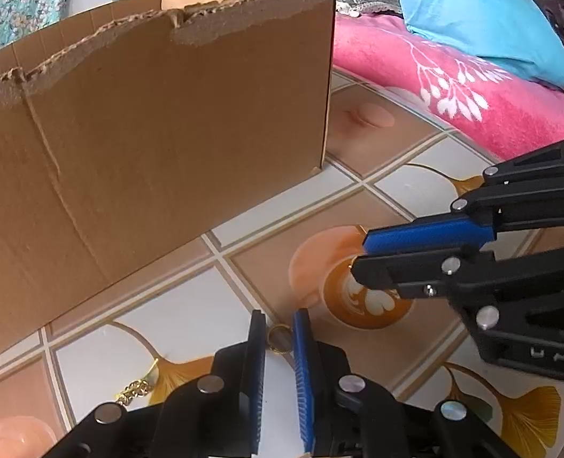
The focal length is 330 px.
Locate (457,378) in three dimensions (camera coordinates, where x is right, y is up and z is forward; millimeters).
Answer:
(69, -57, 105)

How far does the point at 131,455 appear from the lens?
5.8 centimetres

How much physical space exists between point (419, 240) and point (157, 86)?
0.378 ft

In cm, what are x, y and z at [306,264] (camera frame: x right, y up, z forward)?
(1.1, -1.6, 14.7)

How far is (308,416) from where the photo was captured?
6.7cm

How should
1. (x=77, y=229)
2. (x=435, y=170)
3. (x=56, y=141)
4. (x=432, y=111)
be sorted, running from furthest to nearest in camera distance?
(x=432, y=111) > (x=435, y=170) > (x=77, y=229) > (x=56, y=141)

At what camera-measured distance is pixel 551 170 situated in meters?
0.101

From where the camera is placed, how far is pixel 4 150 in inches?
2.87

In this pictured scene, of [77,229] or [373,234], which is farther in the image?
[373,234]

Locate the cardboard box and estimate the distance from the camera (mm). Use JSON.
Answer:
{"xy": [86, 160], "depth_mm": 97}

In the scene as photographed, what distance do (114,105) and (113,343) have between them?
93 mm

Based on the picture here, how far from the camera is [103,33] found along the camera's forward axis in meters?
0.075

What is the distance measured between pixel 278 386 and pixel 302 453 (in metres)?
0.027

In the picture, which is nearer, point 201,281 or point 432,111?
point 201,281

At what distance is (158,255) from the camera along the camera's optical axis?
14.6 cm

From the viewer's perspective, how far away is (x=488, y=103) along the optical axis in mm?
256

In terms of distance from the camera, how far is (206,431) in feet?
0.210

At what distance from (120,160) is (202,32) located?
5.4cm
